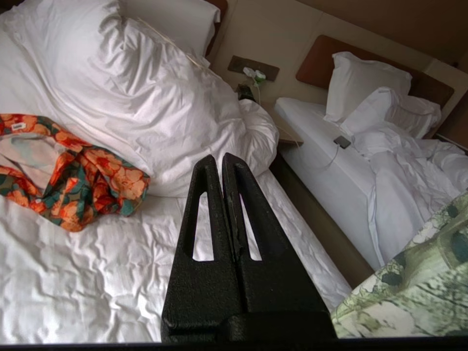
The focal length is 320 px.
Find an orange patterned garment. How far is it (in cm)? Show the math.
Pixel: (74, 181)
Edge pixels: (33, 210), (74, 134)
Size in pixels = sqrt((74 - 33)**2 + (210 - 134)**2) = 86 px
Real size ~ 20.8 cm
Distance = focal length * real size / size in pixels = 320 * 20.8 / 86 = 77.4 cm
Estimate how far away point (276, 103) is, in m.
2.015
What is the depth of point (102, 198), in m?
0.749
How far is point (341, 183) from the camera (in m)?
1.547
